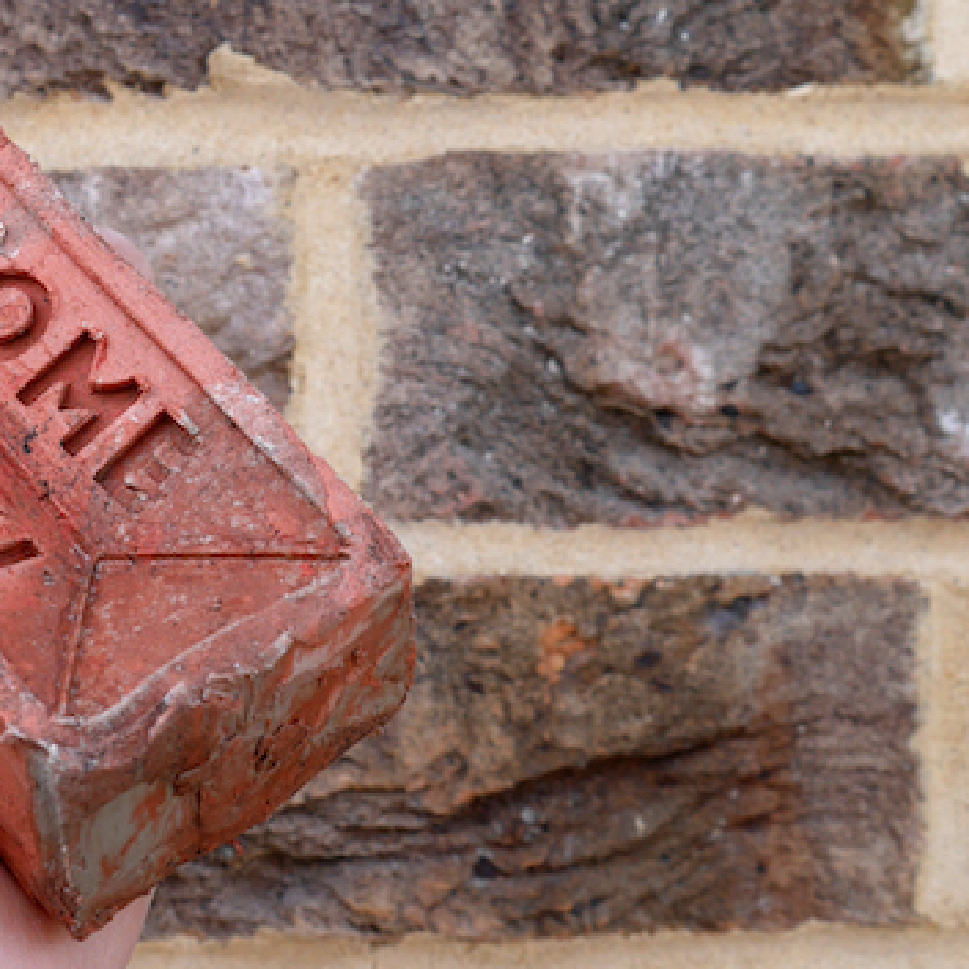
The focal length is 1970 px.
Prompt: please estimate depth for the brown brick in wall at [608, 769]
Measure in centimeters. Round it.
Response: Approx. 35 cm.

